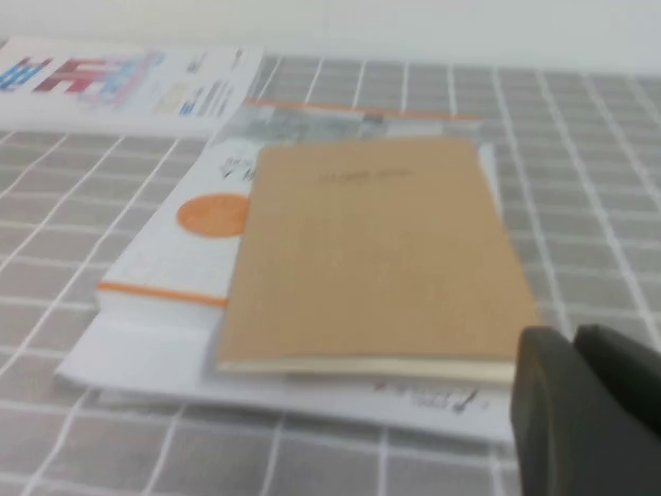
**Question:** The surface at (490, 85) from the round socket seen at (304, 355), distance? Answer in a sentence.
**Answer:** I don't see any round socket in this image.

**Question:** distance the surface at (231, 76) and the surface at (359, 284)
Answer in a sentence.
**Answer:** It's about 435 mm.

